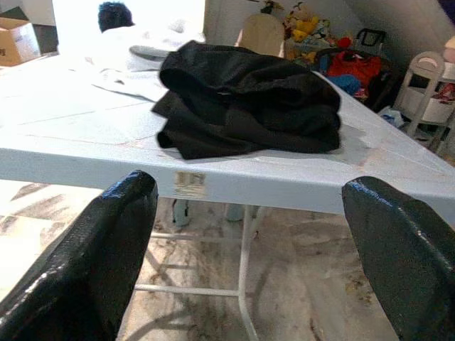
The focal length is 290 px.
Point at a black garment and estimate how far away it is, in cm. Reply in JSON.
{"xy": [249, 107], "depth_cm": 36.2}
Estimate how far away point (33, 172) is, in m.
0.308
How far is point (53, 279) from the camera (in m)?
0.055
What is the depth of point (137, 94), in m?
0.498
